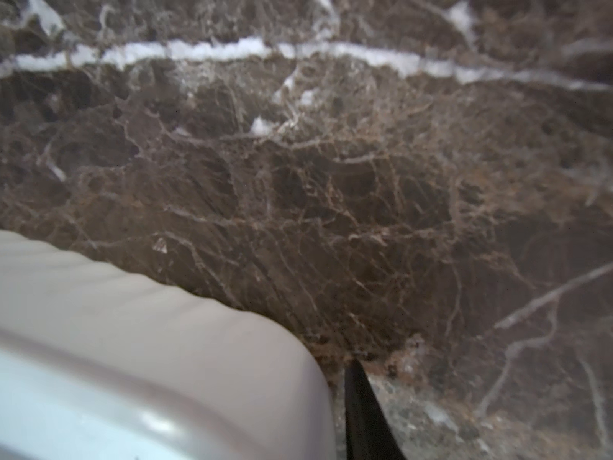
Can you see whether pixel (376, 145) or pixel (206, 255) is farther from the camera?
pixel (206, 255)
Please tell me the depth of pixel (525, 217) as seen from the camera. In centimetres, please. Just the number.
8.0
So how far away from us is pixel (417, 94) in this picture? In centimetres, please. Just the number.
8.2
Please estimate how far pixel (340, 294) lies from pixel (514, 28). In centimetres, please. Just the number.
9.7
